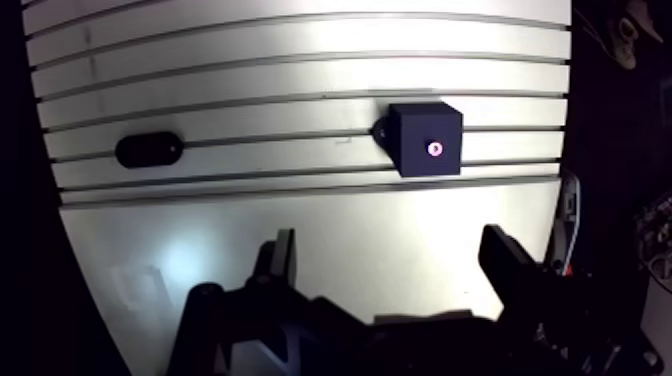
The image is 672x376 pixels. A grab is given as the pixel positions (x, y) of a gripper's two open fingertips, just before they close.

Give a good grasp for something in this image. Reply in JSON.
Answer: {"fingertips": [[144, 130], [150, 171]]}

